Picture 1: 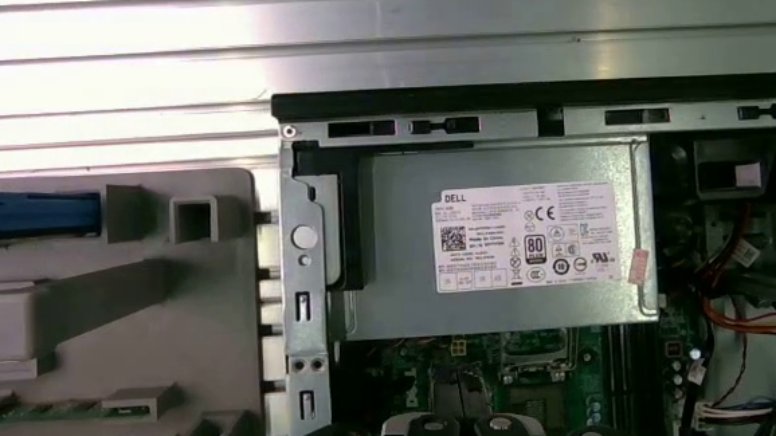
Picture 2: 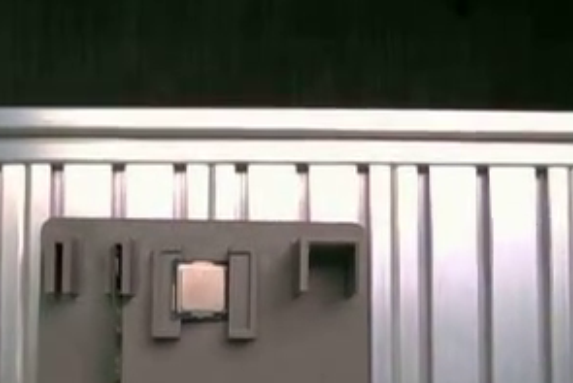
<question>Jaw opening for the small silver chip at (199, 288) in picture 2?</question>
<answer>3.0 cm</answer>
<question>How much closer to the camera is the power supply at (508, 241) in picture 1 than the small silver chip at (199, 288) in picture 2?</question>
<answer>25.6 cm</answer>
